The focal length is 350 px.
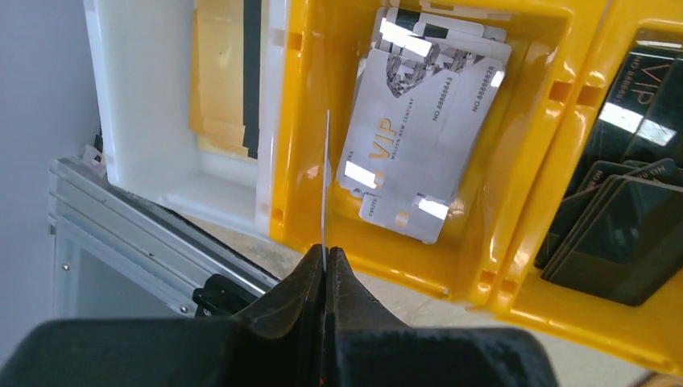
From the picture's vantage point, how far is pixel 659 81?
169 millimetres

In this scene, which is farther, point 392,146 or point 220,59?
point 220,59

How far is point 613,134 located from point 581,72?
8.0 centimetres

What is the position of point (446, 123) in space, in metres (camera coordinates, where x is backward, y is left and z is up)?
(-0.200, -0.058, 0.042)

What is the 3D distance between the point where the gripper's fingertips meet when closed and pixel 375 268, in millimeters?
81

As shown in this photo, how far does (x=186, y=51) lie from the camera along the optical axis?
0.771 ft

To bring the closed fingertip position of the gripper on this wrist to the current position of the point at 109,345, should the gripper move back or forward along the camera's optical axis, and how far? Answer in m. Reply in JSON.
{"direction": "back", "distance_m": 0.117}

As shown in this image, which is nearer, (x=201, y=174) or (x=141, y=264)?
(x=201, y=174)

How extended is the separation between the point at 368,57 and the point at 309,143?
63 mm

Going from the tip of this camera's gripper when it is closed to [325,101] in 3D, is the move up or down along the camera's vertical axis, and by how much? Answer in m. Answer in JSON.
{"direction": "up", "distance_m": 0.077}

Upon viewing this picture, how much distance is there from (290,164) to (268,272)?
16.7 cm

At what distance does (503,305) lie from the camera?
166mm

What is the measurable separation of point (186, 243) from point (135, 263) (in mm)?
80

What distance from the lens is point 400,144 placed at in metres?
0.212

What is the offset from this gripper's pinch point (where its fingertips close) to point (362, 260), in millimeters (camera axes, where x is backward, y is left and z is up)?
(-75, -18, -17)

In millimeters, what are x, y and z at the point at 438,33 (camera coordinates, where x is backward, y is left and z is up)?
(-190, -50, 90)

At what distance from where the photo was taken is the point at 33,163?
0.328 meters

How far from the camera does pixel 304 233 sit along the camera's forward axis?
211 mm

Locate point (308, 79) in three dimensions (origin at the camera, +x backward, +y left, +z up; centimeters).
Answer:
(-16.6, 1.9, 5.6)

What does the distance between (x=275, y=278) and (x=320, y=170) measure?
0.475 feet

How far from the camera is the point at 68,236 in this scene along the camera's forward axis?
38.0cm

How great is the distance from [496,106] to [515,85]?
0.055ft

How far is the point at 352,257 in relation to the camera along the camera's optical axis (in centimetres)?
22.5

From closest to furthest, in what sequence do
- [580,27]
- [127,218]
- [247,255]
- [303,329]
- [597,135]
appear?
[303,329]
[580,27]
[597,135]
[247,255]
[127,218]

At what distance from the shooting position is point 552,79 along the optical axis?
0.430ft

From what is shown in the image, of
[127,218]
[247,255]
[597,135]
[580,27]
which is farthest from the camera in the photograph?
[127,218]
